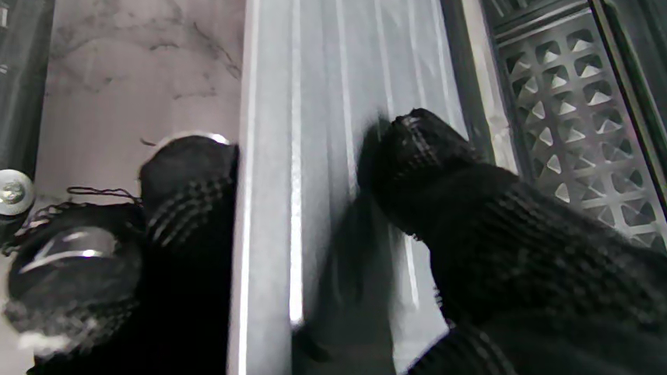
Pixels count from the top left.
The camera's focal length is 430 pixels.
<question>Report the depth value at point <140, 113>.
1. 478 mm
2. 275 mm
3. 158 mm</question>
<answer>3</answer>
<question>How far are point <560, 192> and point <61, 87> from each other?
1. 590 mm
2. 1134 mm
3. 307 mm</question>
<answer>3</answer>
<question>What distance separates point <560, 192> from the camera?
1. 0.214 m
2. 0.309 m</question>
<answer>2</answer>
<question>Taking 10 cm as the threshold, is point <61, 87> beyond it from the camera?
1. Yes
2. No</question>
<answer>1</answer>
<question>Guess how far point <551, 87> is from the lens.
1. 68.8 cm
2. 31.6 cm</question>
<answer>2</answer>
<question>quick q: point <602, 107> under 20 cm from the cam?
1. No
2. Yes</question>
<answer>1</answer>
